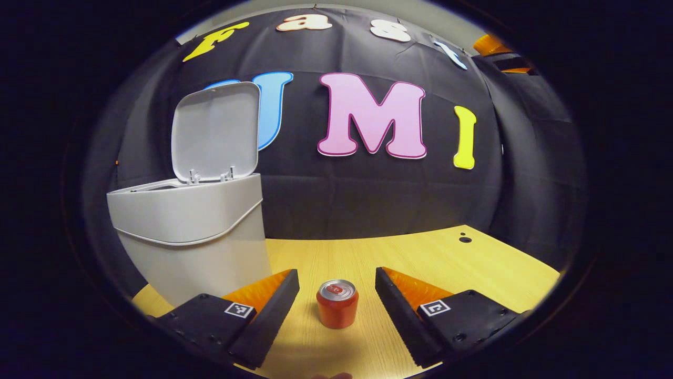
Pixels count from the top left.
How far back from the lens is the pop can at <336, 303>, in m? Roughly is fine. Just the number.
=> 0.17
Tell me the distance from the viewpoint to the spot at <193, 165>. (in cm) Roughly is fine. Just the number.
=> 23
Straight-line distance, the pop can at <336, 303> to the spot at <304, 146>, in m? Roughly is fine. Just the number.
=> 0.44
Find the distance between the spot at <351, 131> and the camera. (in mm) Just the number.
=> 458
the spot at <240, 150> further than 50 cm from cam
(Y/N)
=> N
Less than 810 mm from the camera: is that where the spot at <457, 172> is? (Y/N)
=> Y
